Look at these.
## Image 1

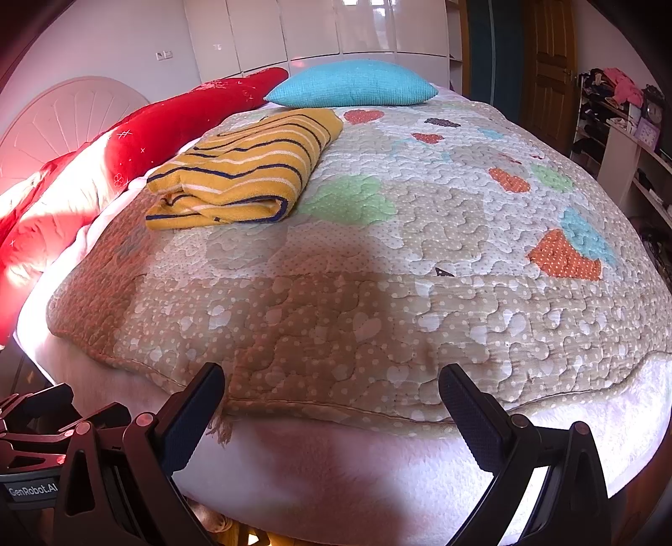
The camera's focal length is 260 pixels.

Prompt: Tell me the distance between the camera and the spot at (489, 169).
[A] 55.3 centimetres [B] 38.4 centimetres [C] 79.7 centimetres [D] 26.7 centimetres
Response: [D]

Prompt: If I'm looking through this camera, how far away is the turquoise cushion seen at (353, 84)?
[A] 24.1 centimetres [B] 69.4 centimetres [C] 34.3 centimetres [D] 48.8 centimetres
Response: [D]

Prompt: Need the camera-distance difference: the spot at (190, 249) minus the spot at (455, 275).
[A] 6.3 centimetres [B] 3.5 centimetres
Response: [A]

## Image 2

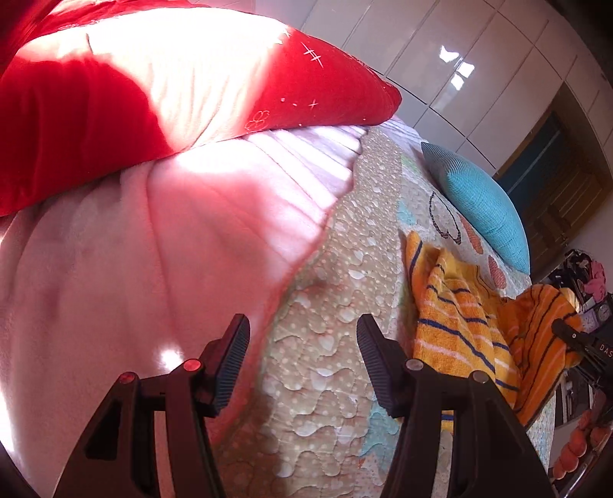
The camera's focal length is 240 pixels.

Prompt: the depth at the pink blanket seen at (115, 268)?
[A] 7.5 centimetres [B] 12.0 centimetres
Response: [B]

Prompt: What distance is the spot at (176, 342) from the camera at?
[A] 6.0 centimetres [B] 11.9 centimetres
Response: [B]

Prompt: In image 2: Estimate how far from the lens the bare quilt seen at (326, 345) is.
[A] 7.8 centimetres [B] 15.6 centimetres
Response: [B]

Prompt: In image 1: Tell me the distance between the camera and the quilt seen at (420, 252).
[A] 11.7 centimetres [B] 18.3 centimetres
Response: [B]

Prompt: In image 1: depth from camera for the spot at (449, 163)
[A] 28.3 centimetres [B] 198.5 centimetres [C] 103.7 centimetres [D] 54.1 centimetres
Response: [A]

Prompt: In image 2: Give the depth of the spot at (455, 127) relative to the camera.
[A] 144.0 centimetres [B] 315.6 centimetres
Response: [A]

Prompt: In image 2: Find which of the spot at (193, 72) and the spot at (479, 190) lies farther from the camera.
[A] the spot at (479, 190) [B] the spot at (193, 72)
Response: [A]

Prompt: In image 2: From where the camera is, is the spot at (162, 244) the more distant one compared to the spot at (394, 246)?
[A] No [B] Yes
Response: [A]

